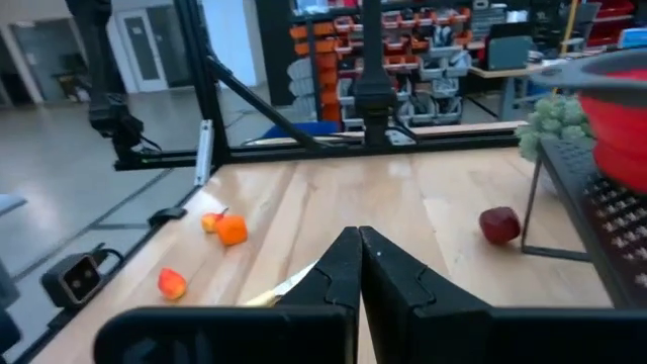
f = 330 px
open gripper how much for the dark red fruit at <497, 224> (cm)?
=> 4.3 cm
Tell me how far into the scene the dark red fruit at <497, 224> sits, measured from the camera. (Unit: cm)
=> 38.6 cm
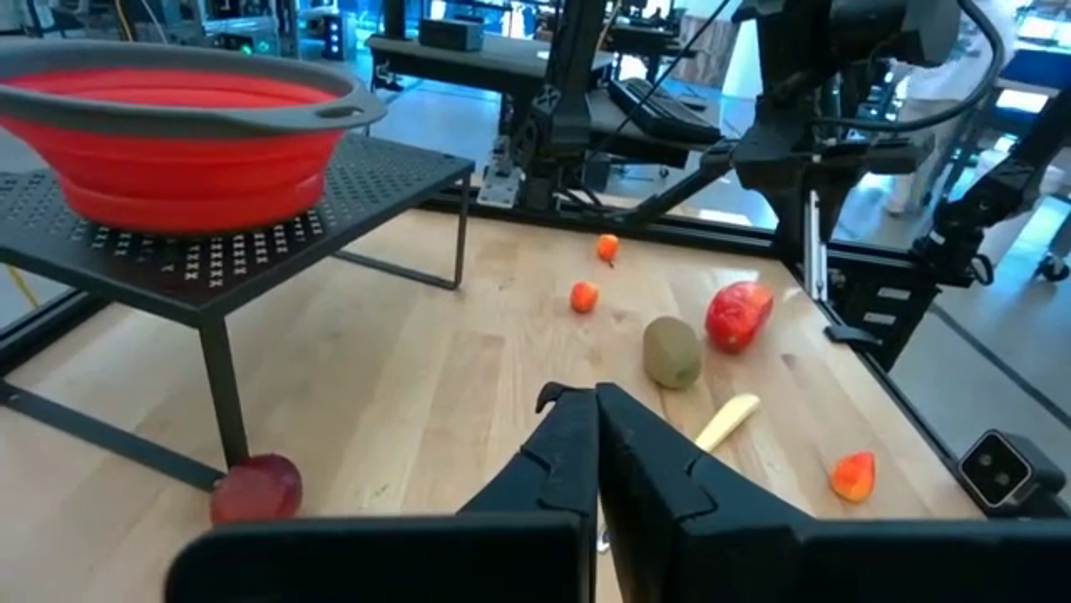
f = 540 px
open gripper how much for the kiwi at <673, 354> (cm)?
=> 5.1 cm
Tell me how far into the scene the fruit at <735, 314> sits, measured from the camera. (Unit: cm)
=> 53.1 cm
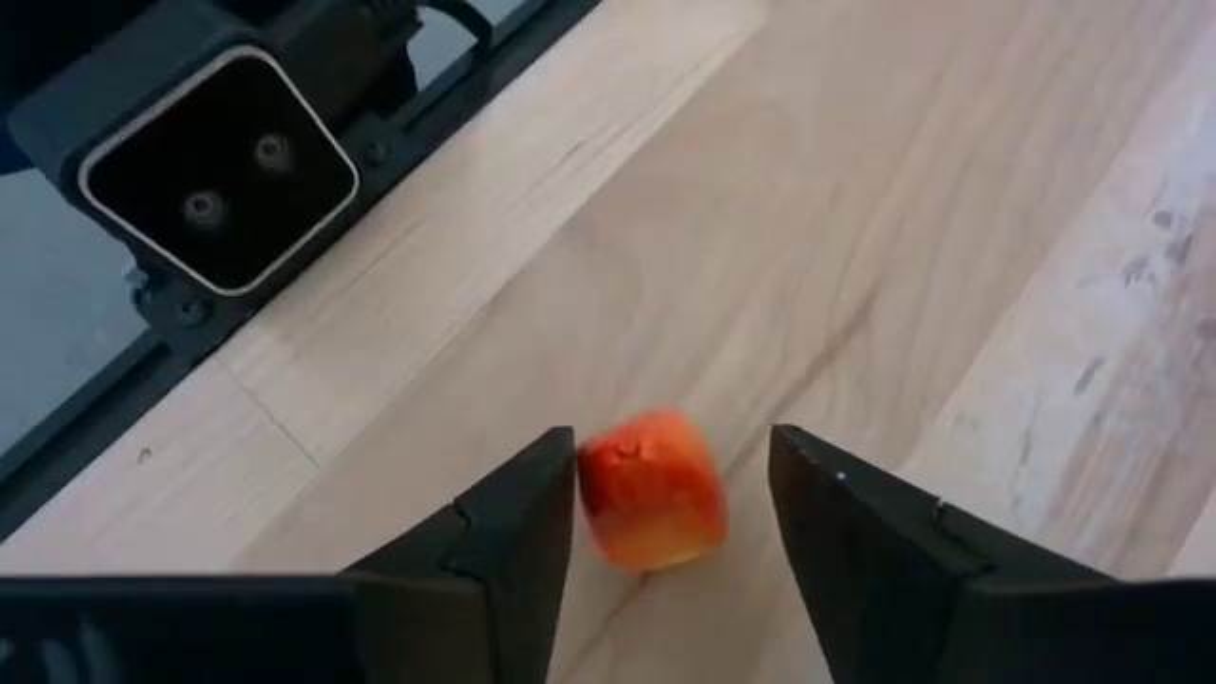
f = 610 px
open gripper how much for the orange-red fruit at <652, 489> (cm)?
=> 2.3 cm
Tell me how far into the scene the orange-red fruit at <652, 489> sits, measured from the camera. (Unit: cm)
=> 9.7 cm
